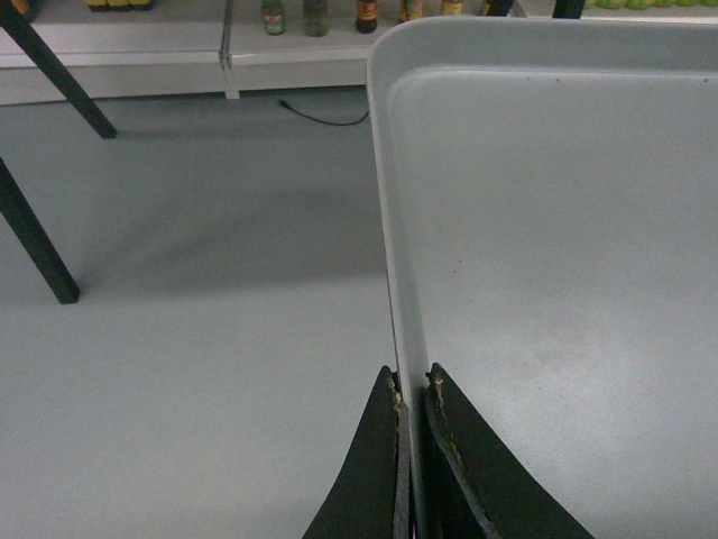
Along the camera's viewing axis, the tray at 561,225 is 13.4 cm out.
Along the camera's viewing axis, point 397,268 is 11.4 cm out.
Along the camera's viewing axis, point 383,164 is 13.1 cm out.
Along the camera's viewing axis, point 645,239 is 13.2 cm out.
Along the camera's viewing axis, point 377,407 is 8.0 cm out.
